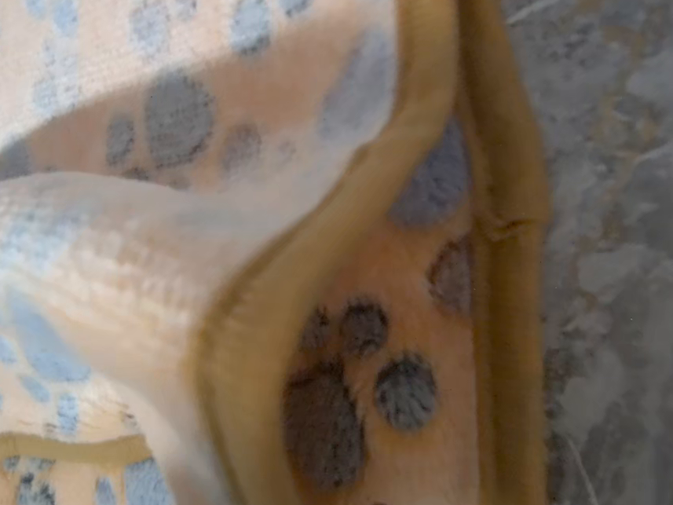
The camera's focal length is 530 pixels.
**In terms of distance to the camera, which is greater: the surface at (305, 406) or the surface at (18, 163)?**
The surface at (18, 163) sits farther back.

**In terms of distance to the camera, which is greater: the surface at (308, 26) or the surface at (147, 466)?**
The surface at (147, 466) sits farther back.

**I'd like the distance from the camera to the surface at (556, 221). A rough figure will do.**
Looks like 4 inches.

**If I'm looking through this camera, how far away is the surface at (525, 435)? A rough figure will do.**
Somewhere near 4 inches.

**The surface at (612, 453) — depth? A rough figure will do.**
It's roughly 4 inches from the lens.

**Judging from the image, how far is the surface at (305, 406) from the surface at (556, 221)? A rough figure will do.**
That's roughly 3 inches.

